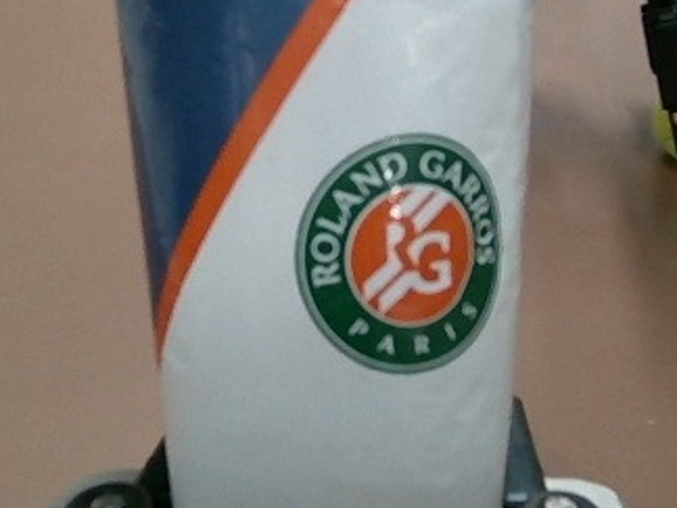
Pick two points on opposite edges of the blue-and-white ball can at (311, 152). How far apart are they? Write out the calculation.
True size ≈ 5.4 cm
Edge pixels: (136, 152), (525, 152)
Apparent size = 525 - 136 = 389 px
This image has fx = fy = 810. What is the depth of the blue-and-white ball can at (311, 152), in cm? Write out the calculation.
Distance = focal length × true size / apparent size = 810 × 5.4 / 389 = 11.2 cm
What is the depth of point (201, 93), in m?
0.104
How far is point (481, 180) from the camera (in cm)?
10.9
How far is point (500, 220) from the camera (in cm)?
11.2
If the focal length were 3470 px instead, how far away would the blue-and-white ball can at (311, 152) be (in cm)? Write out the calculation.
Distance = focal length × true size / apparent size = 3470 × 5.4 / 389 = 48.2 cm
